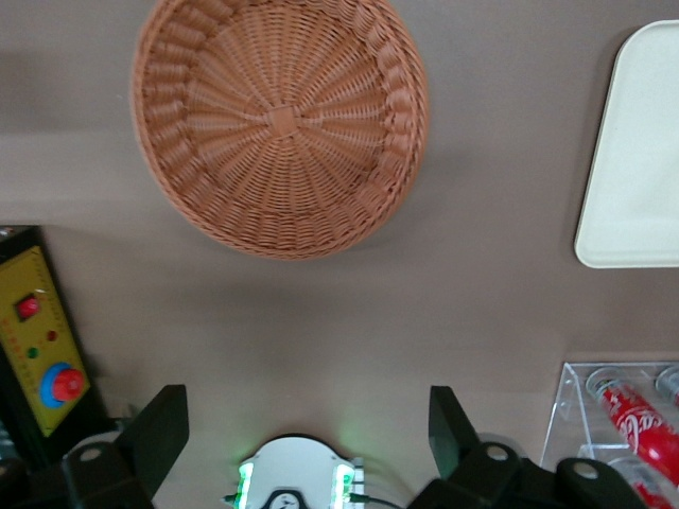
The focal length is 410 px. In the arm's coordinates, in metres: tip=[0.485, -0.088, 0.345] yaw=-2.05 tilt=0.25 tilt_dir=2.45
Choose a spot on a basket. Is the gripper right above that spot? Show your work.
Basket: at (281, 121)
Where the gripper would land: (345, 188)
Gap right in the image ≈ -0.069 m
Gap up in the image ≈ 0.074 m
Image right, in the arm's axes = (cos(yaw), sin(yaw)) = (cos(-2.05), sin(-2.05)) = (-0.461, -0.887)
Image up, in the arm's axes = (-sin(yaw), cos(yaw)) = (0.887, -0.461)
Move = gap right × image right + gap up × image up = -0.069 × (-0.461, -0.887) + 0.074 × (0.887, -0.461) = (0.097, 0.027) m
Target = tip + move = (0.485, -0.088) + (0.097, 0.027) = (0.582, -0.061) m
Distance to move = √(0.097² + 0.027²) = 0.101 m
Lined up (within 0.02 m)? 0.101 ≥ 0.02, so no
